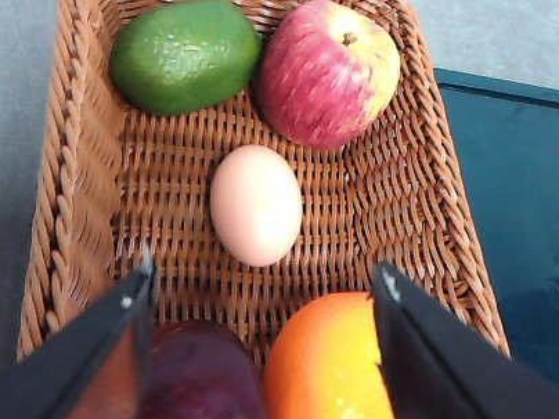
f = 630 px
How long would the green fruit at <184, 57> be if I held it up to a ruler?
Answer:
0.074 m.
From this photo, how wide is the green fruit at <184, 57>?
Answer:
0.052 m.
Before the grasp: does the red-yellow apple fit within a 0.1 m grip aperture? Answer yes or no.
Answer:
Yes.
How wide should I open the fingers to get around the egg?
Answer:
0.042 m.
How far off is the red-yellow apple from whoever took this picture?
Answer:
0.299 m.
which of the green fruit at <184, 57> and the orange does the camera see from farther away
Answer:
The green fruit.
